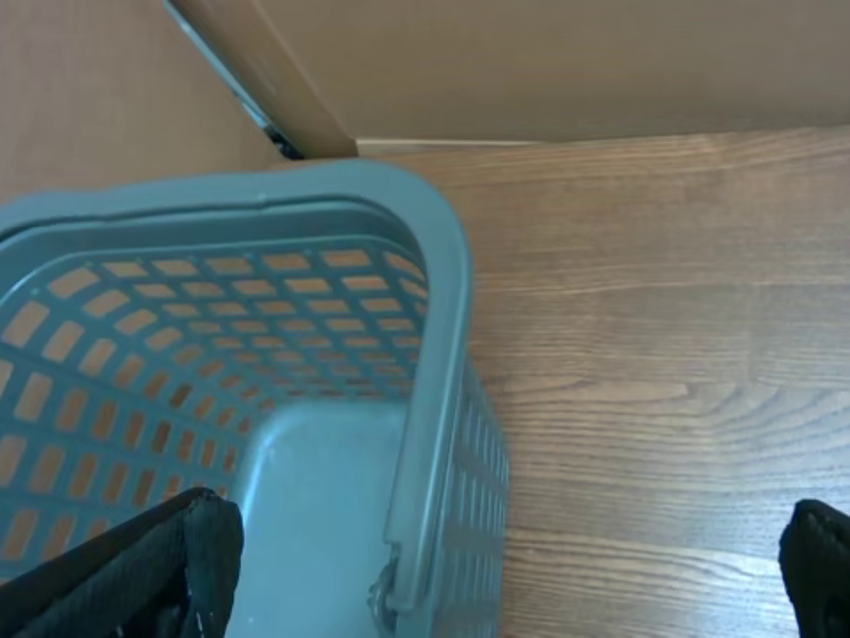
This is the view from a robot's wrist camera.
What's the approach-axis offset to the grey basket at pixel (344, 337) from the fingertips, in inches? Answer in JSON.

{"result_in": 10.2}

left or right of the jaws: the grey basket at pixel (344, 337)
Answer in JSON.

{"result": "left"}

